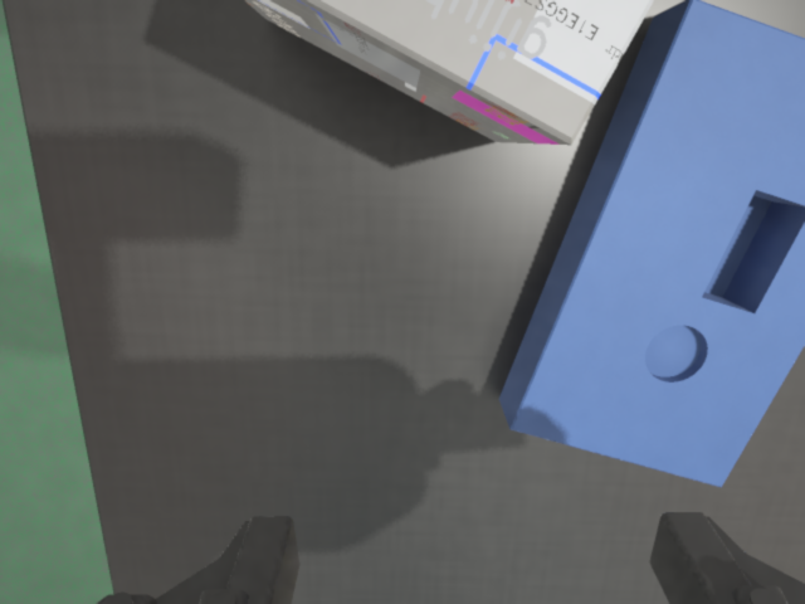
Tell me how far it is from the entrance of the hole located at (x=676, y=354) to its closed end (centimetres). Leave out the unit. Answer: 0.3
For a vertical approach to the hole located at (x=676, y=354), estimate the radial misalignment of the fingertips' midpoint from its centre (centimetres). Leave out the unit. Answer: 6.4
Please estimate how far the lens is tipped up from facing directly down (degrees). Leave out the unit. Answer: 18
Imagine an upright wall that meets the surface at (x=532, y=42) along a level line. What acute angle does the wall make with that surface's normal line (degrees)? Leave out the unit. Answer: 0
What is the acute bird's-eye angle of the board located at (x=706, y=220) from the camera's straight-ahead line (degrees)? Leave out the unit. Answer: 16
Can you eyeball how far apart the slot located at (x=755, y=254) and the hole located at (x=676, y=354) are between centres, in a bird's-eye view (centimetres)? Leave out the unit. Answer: 3.2
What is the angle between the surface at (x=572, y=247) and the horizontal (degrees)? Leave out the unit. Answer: 90
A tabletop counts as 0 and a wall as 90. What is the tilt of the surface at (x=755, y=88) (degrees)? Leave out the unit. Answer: 0
